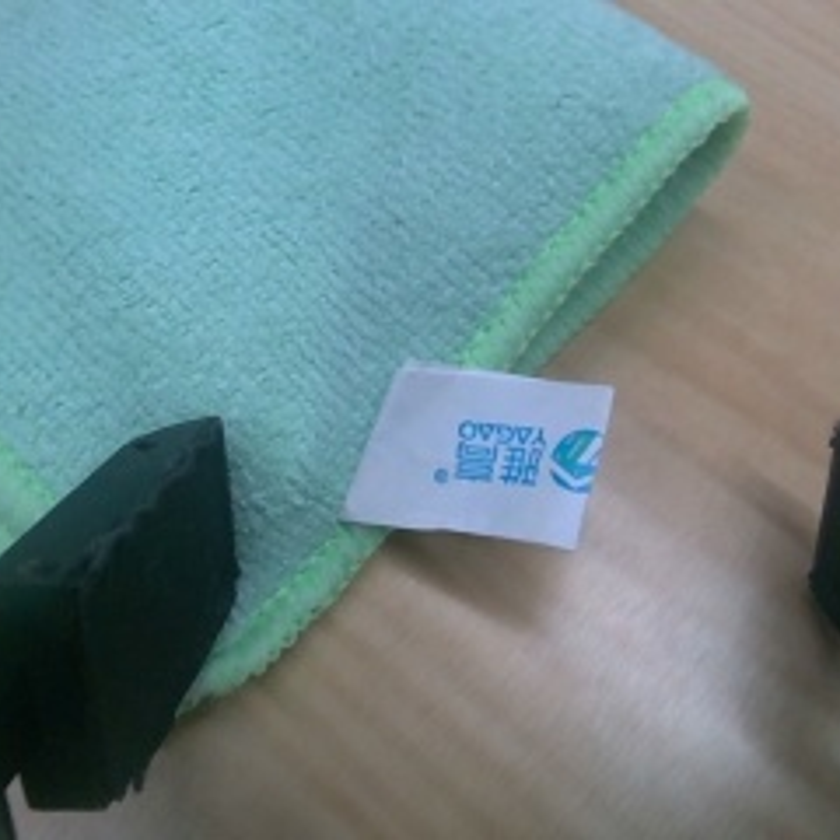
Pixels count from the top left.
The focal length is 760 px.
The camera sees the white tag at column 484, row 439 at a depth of 0.088 m.
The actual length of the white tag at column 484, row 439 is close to 0.026 m.
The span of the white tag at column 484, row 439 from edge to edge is 0.018 m.
